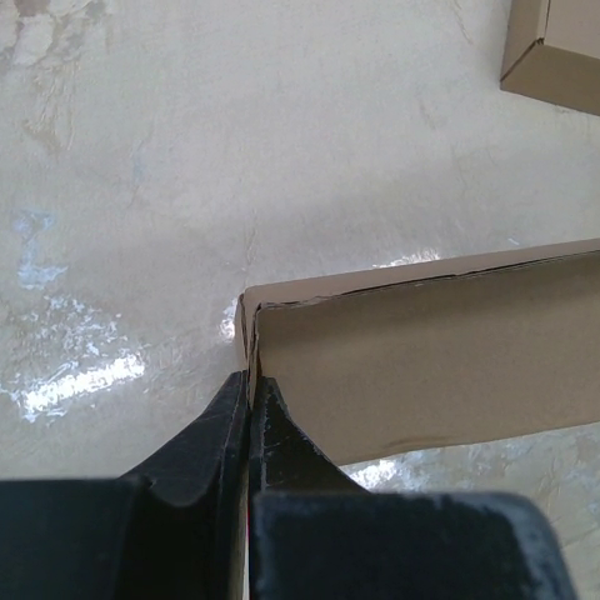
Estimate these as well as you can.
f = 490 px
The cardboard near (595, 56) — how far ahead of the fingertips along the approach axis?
270 millimetres.

